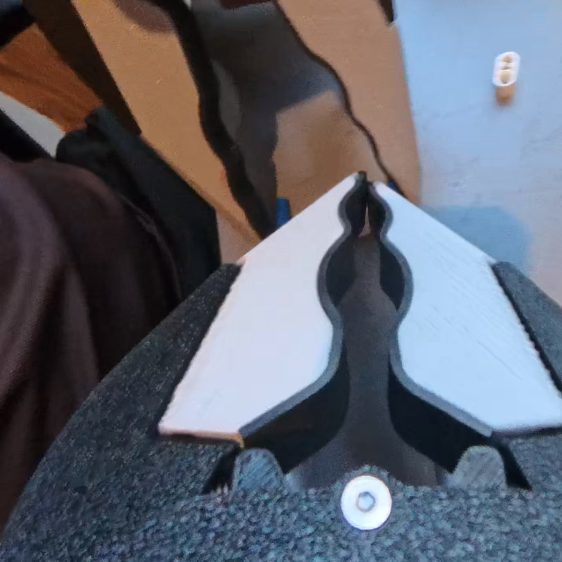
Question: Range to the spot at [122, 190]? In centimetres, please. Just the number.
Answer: 35.8

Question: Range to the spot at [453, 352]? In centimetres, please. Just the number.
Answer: 7.3

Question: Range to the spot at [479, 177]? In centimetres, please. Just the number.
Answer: 14.7

